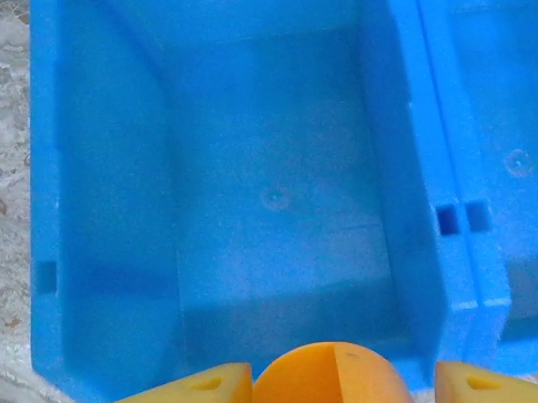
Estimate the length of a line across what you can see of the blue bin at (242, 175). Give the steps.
True size ~ 15.2 cm
Opposite edges: (32, 181), (453, 181)
Size in the image = 453 - 32 = 421 px
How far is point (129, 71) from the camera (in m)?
0.23
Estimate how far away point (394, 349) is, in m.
0.22
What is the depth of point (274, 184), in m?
0.27
